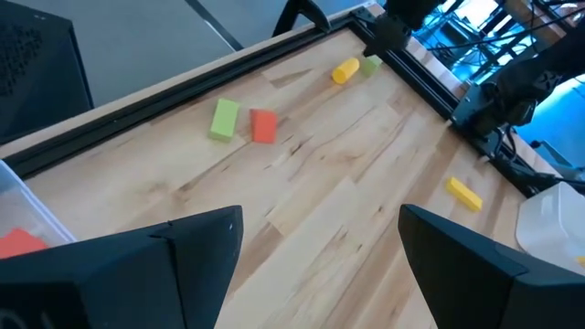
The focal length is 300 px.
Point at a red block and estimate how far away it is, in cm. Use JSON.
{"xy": [265, 119], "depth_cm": 42.9}
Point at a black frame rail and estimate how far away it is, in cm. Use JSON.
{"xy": [53, 151], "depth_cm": 30.4}
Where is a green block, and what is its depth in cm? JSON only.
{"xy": [222, 128], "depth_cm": 39.5}
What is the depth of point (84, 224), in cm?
29.4
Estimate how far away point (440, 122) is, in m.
0.63
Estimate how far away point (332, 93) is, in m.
0.54
